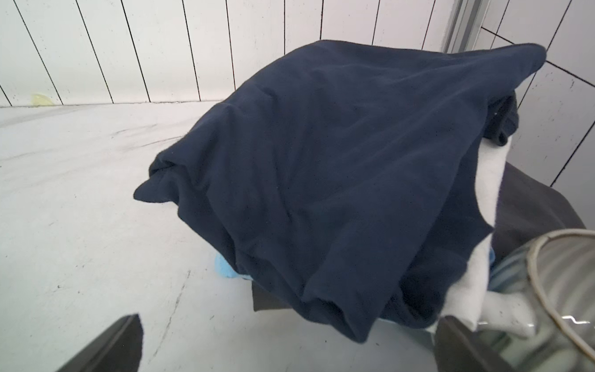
### I want to know how far the surface at (462, 254) is from the camera.
146mm

### between the surface at (140, 371) and the surface at (466, 4) which is further from camera
the surface at (466, 4)

### Find the difference in distance from the camera, the surface at (38, 307) versus the surface at (294, 236).
29mm

### Looking at this photo, would you say the surface at (236, 339) is nearer to the camera than the surface at (592, 359)? Answer yes or no.
no

### How far off is the surface at (592, 359) from the surface at (466, 4)?
409mm

